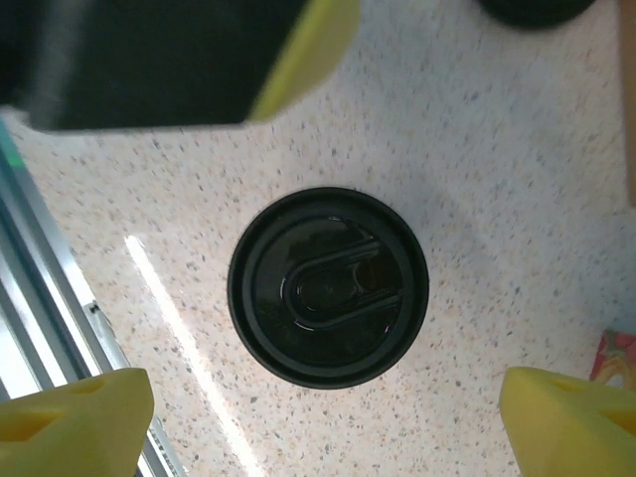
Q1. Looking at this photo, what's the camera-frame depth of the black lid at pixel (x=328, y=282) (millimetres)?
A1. It's 162 millimetres away.

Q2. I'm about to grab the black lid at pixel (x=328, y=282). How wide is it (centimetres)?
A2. My estimate is 8.5 centimetres.

